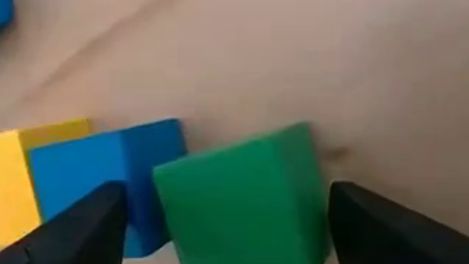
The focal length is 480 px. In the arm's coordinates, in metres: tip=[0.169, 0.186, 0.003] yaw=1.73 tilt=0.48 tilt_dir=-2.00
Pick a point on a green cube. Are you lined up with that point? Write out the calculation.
Green cube: pixel (241, 192)
Spot straight below the gripper: (225, 209)
Gap right in the image ≈ 0.008 m
Gap up in the image ≈ 0.007 m
Image right, in the arm's axes = (cos(yaw), sin(yaw)) = (cos(1.73), sin(1.73)) = (-0.159, 0.987)
Image up, in the arm's axes = (-sin(yaw), cos(yaw)) = (-0.987, -0.159)
Move = gap right × image right + gap up × image up = 0.008 × (-0.159, 0.987) + 0.007 × (-0.987, -0.159) = (-0.008, 0.007) m
Target = tip + move = (0.169, 0.186) + (-0.008, 0.007) = (0.161, 0.193) m
Distance to move = √((-0.008)² + 0.007²) = 0.011 m
Lined up (within 0.02 m)? 0.011 < 0.02, so yes
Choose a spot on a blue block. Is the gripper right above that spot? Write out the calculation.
Blue block: pixel (116, 156)
Spot straight below the gripper: (225, 209)
Gap right in the image ≈ -0.021 m
Gap up in the image ≈ 0.013 m
Image right, in the arm's axes = (cos(yaw), sin(yaw)) = (cos(1.73), sin(1.73)) = (-0.159, 0.987)
Image up, in the arm's axes = (-sin(yaw), cos(yaw)) = (-0.987, -0.159)
Move = gap right × image right + gap up × image up = -0.021 × (-0.159, 0.987) + 0.013 × (-0.987, -0.159) = (-0.009, -0.023) m
Target = tip + move = (0.169, 0.186) + (-0.009, -0.023) = (0.160, 0.163) m
Distance to move = √((-0.009)² + (-0.023)²) = 0.025 m
Lined up (within 0.02 m)? 0.025 ≥ 0.02, so no
